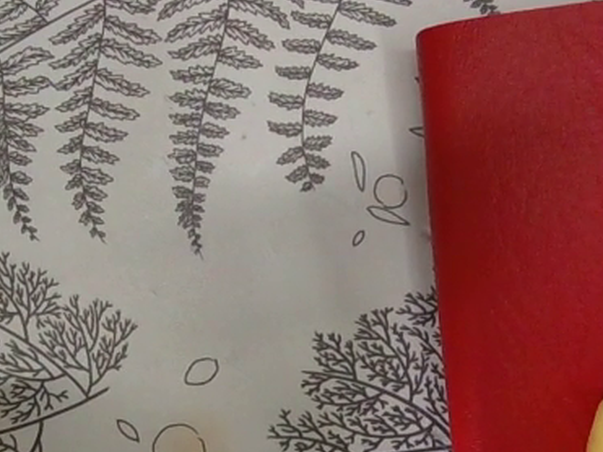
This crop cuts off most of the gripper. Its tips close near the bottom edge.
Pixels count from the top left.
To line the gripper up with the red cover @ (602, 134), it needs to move 50 mm to the right.
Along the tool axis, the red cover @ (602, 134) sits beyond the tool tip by 22 mm.
